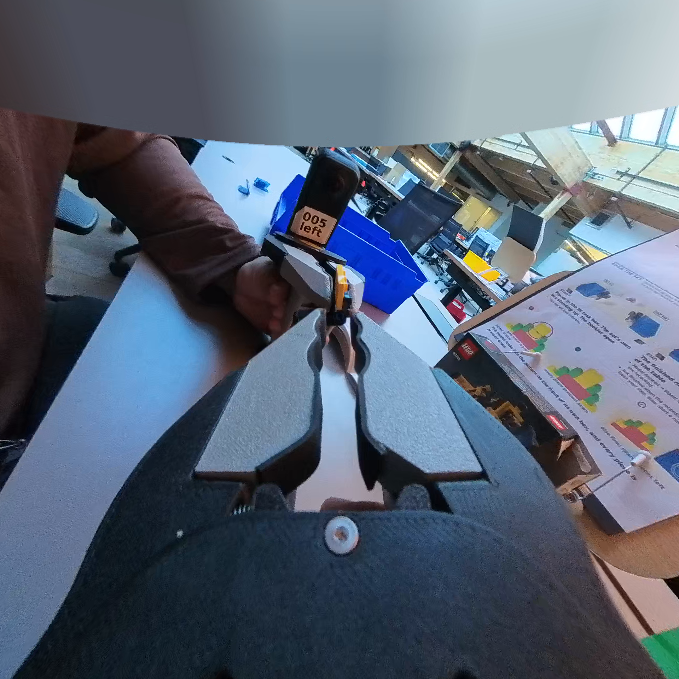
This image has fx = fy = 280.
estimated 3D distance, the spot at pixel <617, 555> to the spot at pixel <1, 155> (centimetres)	57.8
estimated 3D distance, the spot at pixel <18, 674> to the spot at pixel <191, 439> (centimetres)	3.9
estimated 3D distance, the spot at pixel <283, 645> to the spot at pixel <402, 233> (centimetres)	180.0
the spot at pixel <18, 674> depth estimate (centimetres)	3.9
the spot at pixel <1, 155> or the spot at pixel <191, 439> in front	spot at pixel <191, 439>
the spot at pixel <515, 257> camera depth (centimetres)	203.2
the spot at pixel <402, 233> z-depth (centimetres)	166.9
